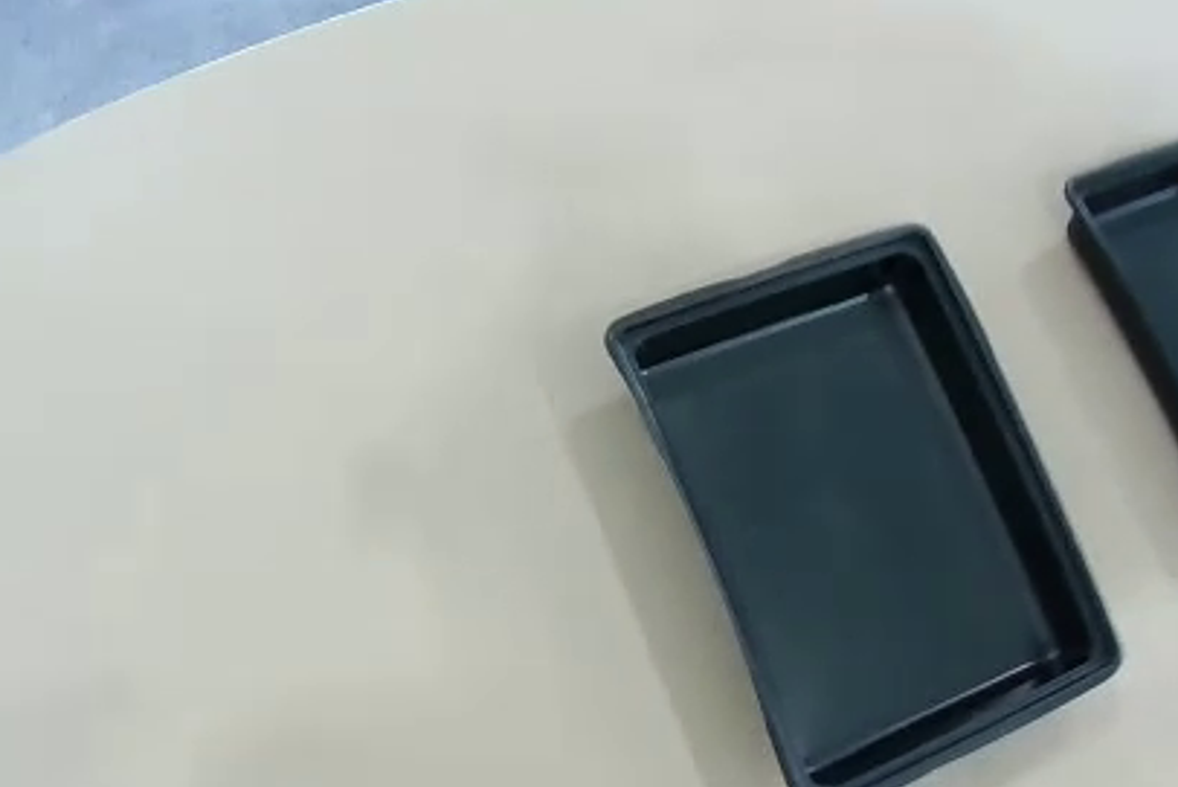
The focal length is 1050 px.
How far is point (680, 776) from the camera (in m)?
0.372
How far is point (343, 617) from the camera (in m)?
0.372
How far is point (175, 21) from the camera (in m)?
1.371
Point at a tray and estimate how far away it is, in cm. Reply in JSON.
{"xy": [828, 410], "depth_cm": 39.8}
